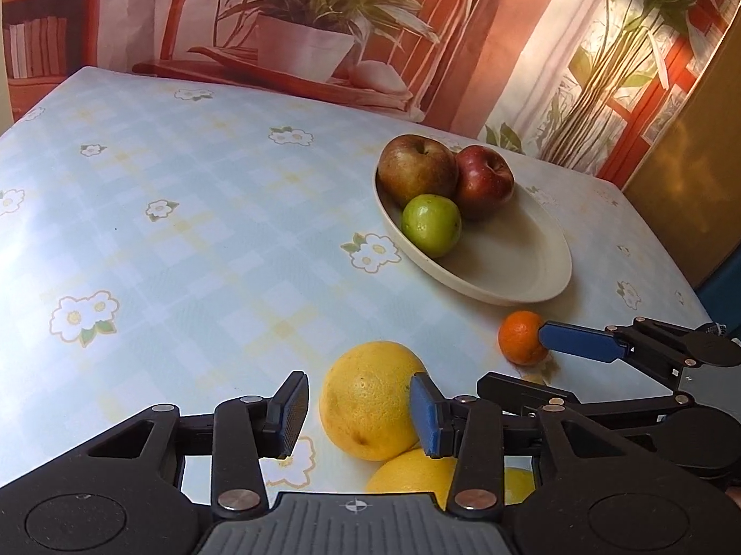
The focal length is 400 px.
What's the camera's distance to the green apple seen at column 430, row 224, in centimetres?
approximately 28cm
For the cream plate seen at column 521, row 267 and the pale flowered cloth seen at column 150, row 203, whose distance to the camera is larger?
the cream plate
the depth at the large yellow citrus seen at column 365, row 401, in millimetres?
approximately 161mm
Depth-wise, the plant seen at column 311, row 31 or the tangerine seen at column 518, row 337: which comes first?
the tangerine
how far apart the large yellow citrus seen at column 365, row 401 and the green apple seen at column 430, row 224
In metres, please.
approximately 0.16m
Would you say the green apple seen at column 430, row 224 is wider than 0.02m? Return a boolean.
true
